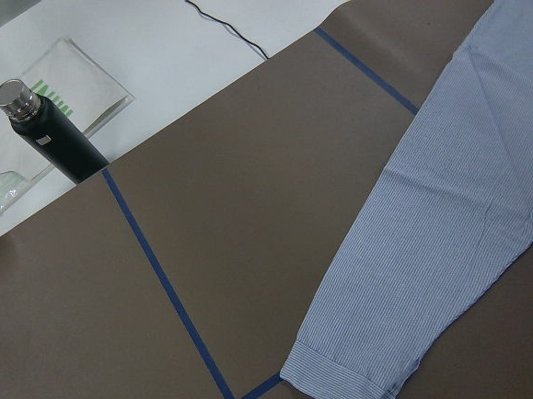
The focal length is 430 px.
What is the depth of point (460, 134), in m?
0.547
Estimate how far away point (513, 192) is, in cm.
50.2
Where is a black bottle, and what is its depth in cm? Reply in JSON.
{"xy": [39, 121], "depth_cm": 61.9}
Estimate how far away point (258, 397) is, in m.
0.473
